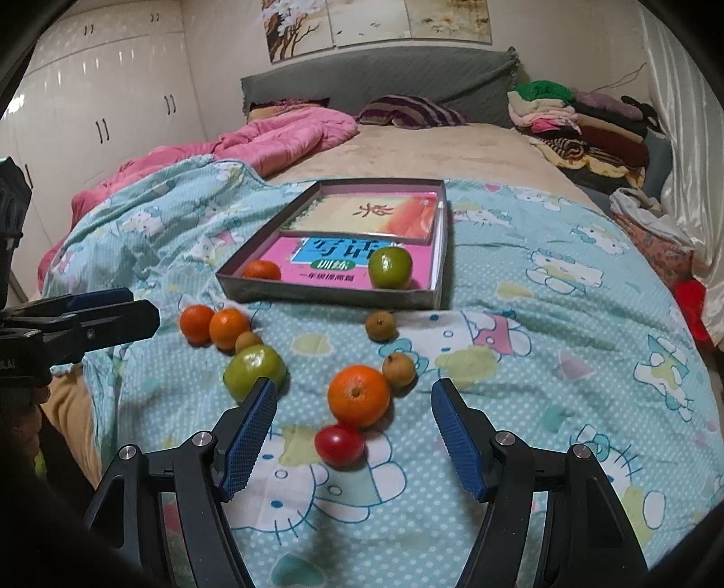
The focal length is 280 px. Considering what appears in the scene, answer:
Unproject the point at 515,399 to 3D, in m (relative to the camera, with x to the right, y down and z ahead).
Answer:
(0.106, 0.060, 0.158)

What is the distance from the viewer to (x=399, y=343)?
0.687 feet

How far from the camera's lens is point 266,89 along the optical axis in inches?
65.95

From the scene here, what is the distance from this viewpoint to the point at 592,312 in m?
0.19

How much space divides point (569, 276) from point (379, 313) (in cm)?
21.2

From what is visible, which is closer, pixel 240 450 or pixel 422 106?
pixel 240 450

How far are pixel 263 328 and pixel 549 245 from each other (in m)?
0.35

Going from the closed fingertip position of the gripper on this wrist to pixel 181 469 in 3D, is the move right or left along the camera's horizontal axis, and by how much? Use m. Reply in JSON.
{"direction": "left", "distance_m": 0.051}

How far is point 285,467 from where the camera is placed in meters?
0.15

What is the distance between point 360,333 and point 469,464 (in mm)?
161

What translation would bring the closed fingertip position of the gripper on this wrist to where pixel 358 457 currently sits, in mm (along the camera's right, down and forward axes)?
(0, 53, 24)

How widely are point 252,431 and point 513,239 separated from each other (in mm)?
343

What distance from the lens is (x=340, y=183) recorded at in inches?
18.47

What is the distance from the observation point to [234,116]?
2042 millimetres

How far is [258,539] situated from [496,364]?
195mm

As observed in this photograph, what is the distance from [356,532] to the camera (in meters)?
0.12

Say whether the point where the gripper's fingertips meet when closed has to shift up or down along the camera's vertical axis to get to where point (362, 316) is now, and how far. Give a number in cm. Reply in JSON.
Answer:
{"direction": "up", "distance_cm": 3.1}

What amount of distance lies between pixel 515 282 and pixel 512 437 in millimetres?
205

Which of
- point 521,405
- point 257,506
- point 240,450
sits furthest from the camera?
point 521,405

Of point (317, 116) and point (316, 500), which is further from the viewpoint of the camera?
point (317, 116)

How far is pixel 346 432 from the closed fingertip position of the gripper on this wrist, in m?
0.05

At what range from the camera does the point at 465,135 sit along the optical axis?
975 mm

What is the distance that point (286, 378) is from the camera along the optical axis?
0.670 feet

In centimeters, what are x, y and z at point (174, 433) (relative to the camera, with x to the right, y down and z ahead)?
(-14.2, 9.6, 16.8)

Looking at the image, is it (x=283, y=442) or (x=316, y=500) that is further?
(x=283, y=442)

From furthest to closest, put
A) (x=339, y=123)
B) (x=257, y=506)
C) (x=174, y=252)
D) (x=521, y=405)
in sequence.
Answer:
1. (x=339, y=123)
2. (x=174, y=252)
3. (x=521, y=405)
4. (x=257, y=506)

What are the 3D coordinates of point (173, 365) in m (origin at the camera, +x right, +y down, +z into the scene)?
(-0.172, 0.052, 0.218)
